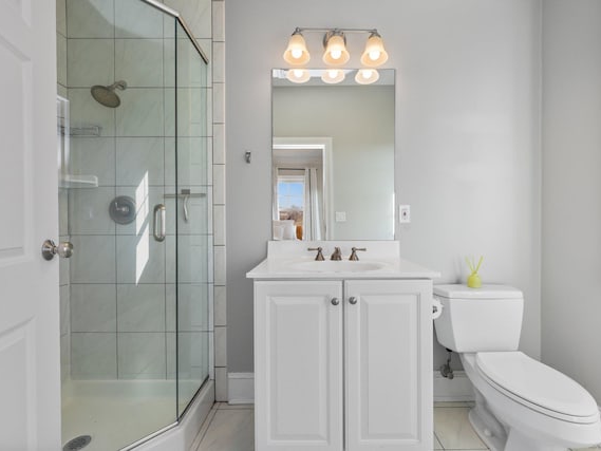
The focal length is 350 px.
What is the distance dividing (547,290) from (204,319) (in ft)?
6.28

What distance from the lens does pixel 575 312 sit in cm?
171

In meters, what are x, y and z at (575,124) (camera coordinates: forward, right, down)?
(1.69, 1.37, -0.51)

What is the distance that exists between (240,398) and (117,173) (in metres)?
1.35

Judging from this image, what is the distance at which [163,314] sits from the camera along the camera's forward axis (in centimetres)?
164

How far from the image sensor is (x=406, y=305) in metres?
1.33

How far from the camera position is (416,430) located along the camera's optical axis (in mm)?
1347

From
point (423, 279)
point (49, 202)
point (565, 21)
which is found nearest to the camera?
point (49, 202)

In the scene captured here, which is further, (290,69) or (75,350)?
(290,69)

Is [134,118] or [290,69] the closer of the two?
[134,118]

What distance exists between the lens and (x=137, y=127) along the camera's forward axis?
1578 mm

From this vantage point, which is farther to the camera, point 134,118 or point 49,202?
point 134,118

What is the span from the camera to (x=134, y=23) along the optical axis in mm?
1539

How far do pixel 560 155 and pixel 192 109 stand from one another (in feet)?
6.35

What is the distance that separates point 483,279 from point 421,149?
32.1 inches

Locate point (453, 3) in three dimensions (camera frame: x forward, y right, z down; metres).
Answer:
(1.92, 0.86, -1.25)

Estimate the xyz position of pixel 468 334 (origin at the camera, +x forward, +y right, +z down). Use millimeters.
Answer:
(1654, 817, 528)

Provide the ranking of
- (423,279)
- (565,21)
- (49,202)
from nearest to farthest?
1. (49,202)
2. (423,279)
3. (565,21)

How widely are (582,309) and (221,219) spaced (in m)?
1.91

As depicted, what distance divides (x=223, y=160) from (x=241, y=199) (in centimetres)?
24

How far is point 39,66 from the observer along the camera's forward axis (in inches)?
35.3

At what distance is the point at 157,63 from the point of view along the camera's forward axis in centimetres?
159

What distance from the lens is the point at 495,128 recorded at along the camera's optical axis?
1922 mm
